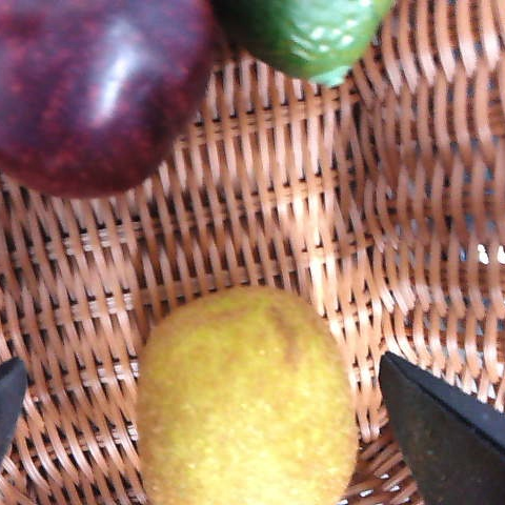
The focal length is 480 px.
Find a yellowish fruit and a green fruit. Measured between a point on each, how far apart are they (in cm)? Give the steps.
Yellowish fruit: at (244, 405), depth ≈ 10.8 cm
Green fruit: at (307, 32), depth ≈ 10.4 cm
Gap across the image ≈ 8.3 cm
Depth gap = 10.8 - 10.4 = 0.4 cm
Straight-line distance = √(gap across the image² + depth gap²) = √(8.3² + 0.4²) = 8.3 cm
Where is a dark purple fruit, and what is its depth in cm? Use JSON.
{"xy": [60, 84], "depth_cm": 8.3}
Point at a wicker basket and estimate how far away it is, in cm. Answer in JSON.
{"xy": [281, 210], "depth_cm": 15.1}
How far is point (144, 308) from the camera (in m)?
0.153
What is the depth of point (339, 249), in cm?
15.6
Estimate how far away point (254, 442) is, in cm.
10.9
